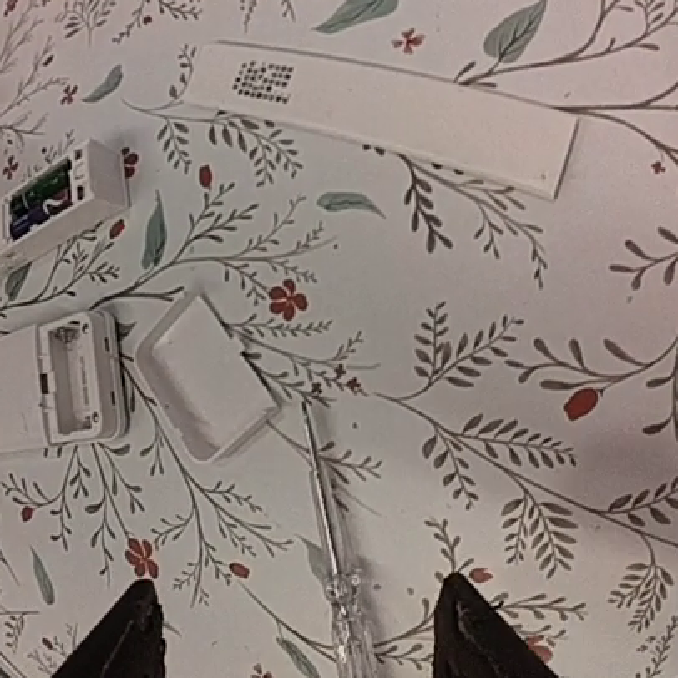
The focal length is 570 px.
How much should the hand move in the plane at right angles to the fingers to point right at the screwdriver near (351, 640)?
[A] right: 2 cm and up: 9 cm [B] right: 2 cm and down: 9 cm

B

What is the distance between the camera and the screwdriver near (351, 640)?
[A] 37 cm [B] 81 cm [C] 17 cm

C

